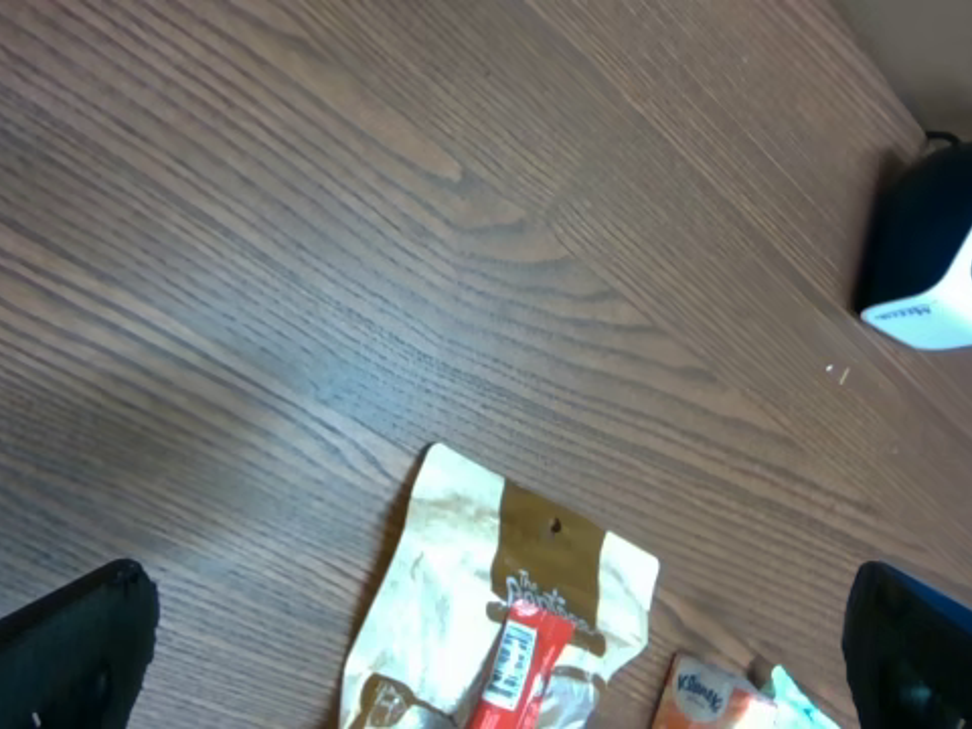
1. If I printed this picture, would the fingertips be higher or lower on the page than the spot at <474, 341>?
lower
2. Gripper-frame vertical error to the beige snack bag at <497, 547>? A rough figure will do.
down by 12 cm
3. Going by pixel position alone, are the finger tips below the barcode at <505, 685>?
no
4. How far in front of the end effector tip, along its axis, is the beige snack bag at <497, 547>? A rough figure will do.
approx. 15 cm
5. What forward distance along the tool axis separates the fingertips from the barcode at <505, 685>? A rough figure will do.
approx. 11 cm
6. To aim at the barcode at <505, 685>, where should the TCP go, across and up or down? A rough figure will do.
right by 1 cm and down by 16 cm
